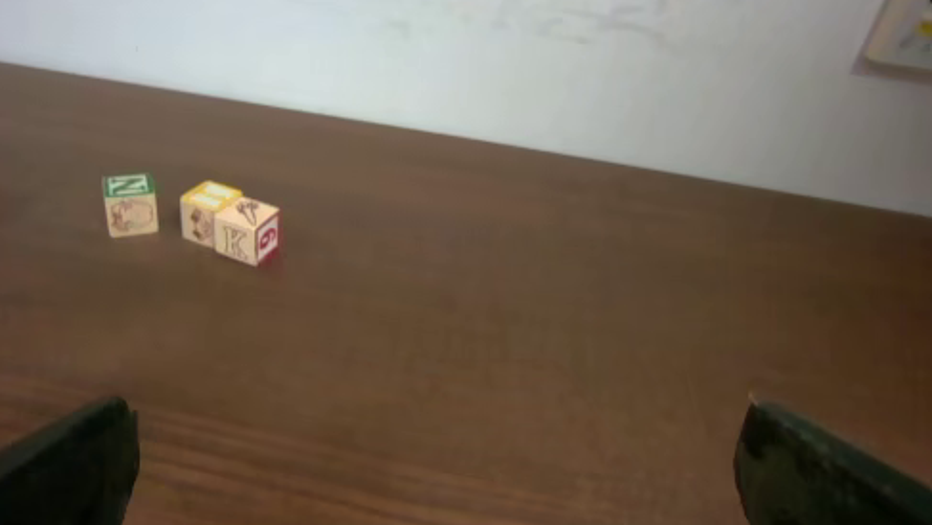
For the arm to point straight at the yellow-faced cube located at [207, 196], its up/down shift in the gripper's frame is 9.4 cm down.
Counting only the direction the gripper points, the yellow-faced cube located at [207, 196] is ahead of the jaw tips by 29.9 cm.
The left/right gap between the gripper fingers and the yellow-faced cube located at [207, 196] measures 15.1 cm left.
